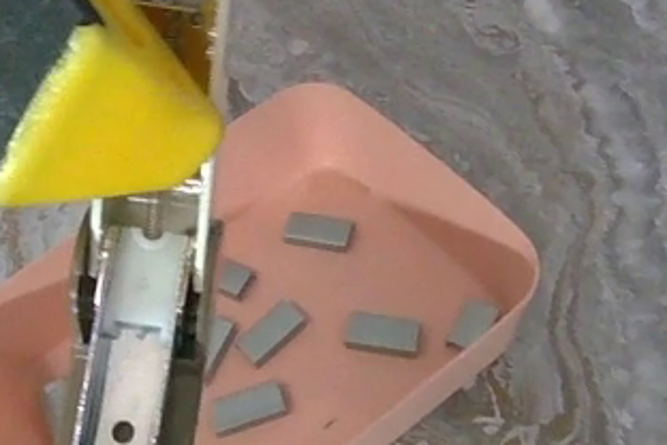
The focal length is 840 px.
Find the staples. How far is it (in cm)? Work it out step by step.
Location: (383, 330)
Opposite edges: (346, 329), (421, 339)
Span in pixels = √((421 - 346)² + (339 - 329)²) = 76 px
Actual span ≈ 2.7 cm
Depth = focal length × actual span / span in pixels = 840 × 2.7 / 76 = 29.8 cm
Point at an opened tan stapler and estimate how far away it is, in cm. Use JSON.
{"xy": [142, 341], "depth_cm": 15.9}
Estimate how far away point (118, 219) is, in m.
0.160
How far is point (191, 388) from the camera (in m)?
0.164
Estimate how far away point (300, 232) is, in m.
0.339
